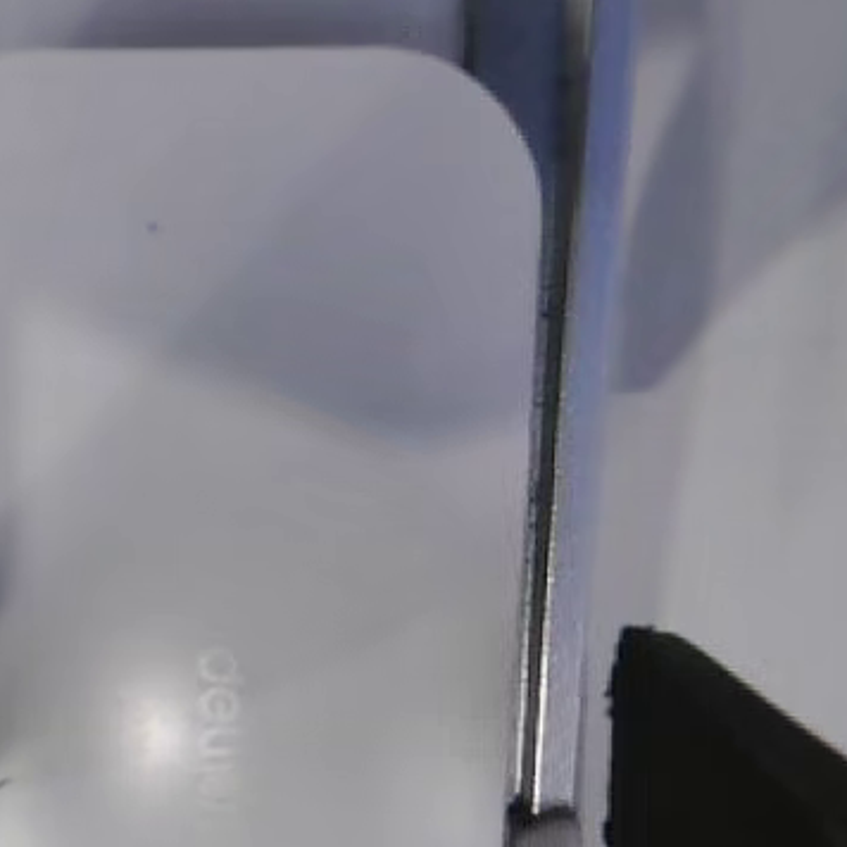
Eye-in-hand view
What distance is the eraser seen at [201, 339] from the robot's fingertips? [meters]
0.039 meters

